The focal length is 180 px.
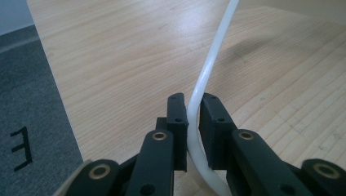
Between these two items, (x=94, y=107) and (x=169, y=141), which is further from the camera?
(x=94, y=107)

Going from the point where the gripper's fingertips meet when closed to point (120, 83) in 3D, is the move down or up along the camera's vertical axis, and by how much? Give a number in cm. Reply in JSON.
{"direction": "up", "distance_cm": 2.2}

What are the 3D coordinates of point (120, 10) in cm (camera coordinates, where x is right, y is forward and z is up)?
(-7.2, 24.1, 12.0)

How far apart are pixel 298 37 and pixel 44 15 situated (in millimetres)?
324

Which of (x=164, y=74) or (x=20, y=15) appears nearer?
(x=164, y=74)

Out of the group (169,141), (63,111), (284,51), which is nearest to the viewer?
(169,141)

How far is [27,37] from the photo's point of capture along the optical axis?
1.167 meters

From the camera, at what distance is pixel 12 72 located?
102.5cm

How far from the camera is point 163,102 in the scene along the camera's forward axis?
157 mm

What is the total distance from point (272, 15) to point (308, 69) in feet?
0.295

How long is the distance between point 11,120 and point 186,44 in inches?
41.39

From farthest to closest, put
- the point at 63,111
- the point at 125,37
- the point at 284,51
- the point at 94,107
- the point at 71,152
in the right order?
the point at 63,111 → the point at 71,152 → the point at 125,37 → the point at 284,51 → the point at 94,107

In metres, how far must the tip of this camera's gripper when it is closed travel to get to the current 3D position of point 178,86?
0.055

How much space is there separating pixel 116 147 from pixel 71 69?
10.3 centimetres

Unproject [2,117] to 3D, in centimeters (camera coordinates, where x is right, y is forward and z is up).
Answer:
(-83.9, 86.6, -9.5)

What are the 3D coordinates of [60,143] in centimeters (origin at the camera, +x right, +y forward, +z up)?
(-50.4, 78.1, -20.1)

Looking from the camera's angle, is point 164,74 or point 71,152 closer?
point 164,74

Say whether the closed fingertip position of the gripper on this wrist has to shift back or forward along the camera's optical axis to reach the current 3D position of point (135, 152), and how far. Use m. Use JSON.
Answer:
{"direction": "forward", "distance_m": 0.020}

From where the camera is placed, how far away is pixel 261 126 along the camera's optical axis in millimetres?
140

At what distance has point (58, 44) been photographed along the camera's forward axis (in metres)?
0.207

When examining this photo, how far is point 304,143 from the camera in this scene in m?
0.130

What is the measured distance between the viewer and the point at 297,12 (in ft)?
0.715

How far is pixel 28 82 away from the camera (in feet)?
3.203

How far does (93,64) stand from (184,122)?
0.147 m

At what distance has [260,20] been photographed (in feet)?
0.704

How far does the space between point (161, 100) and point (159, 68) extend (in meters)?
0.039

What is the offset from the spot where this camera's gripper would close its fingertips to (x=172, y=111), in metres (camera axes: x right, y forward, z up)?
(-0.010, -0.025, 0.001)
